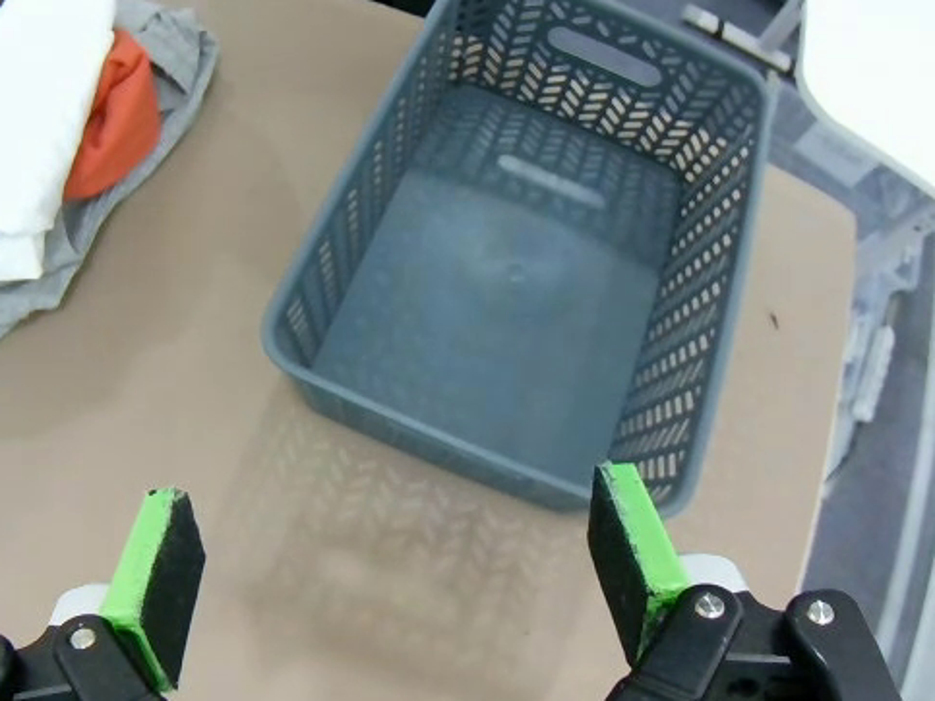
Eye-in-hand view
Input: Quick one: depth of the grey basket at [508, 295]?
Output: 472 mm
Input: Hey, how wide's the grey basket at [508, 295]?
Output: 220 mm
